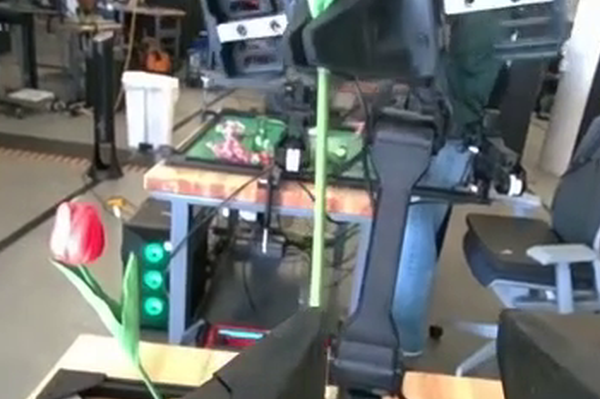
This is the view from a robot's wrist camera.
How far sideways must you move the gripper to be aligned with the red tulip near <78, 242>? Answer: 0.224 meters left.
The leaf near <127, 315>, left or right of the fingertips, and how much? Answer: 0.208 meters left.
Find the distance between the red tulip near <78, 242> and the camera. Answer: About 0.405 meters.
Where along the depth axis is the leaf near <127, 315>, counting from the camera? Answer: About 0.453 meters.
